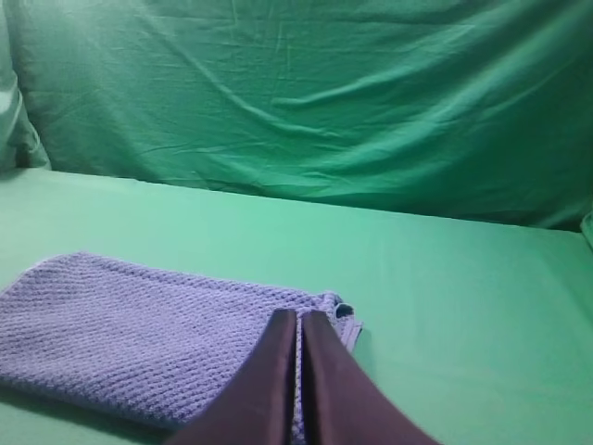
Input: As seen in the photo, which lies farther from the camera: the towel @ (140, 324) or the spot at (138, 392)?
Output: the towel @ (140, 324)
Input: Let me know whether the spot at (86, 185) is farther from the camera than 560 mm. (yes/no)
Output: yes
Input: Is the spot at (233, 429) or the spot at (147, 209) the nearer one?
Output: the spot at (233, 429)
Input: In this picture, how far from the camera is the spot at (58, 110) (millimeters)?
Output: about 987 mm
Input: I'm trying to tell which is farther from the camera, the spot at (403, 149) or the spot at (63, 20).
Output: the spot at (63, 20)
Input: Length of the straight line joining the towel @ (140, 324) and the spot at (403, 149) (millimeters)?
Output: about 495 mm
